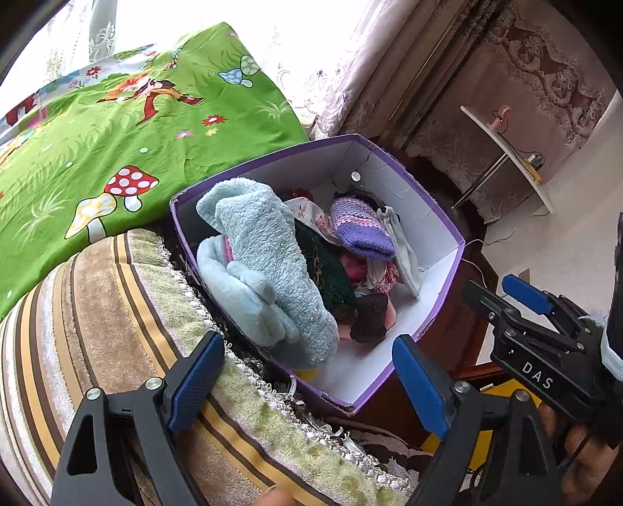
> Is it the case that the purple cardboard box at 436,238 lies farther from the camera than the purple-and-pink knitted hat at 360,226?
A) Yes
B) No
A
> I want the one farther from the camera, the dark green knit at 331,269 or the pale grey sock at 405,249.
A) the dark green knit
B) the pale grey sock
B
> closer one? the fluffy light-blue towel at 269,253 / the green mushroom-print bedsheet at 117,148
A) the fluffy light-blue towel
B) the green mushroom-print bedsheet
A
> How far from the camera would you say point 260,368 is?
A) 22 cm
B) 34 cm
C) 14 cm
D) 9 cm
C
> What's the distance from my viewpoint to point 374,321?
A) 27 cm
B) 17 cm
A
